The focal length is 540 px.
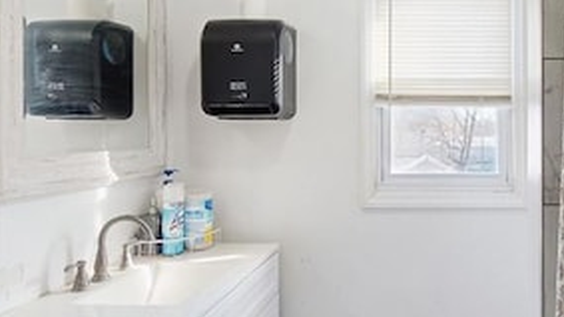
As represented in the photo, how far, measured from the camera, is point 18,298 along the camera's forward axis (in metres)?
1.65

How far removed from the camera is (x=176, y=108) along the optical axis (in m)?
2.44

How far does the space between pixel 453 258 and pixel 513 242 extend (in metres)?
0.27

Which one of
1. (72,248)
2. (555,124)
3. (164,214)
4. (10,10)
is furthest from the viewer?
(164,214)

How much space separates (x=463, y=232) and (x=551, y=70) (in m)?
1.27

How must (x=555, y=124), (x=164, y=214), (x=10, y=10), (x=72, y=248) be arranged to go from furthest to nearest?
(x=164, y=214) > (x=72, y=248) > (x=10, y=10) > (x=555, y=124)

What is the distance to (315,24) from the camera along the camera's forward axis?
232 centimetres

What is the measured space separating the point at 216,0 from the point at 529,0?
5.00 ft

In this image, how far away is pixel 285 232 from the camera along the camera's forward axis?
7.83 ft

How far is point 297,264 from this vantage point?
238 centimetres

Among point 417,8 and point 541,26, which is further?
point 417,8

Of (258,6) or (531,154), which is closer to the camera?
(531,154)

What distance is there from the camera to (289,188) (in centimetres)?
238

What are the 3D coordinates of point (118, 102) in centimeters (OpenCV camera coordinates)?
(-53, -20, 204)

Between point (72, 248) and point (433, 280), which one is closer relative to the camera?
point (72, 248)

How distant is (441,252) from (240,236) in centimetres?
87

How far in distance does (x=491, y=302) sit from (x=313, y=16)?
1438 millimetres

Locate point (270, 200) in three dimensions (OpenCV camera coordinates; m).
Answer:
(-0.03, 0.18, 2.40)

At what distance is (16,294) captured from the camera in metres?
1.64

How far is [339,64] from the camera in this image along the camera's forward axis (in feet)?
7.55

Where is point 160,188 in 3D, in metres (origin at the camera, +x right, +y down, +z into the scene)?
(-0.45, 0.11, 2.31)

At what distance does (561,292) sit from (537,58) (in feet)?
1.64

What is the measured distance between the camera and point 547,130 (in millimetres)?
1063
